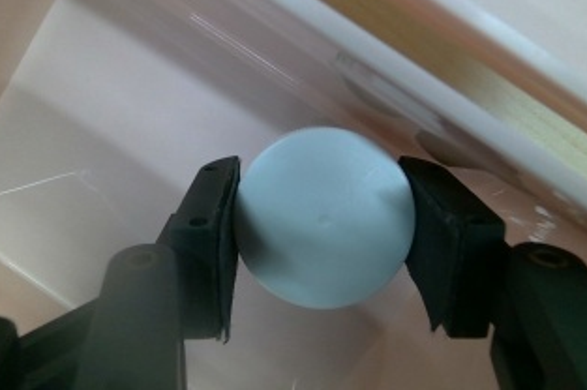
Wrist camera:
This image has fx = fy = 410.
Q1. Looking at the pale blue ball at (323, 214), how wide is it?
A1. Around 3.9 cm across.

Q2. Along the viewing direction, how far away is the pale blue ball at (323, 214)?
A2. That's 8.7 cm.

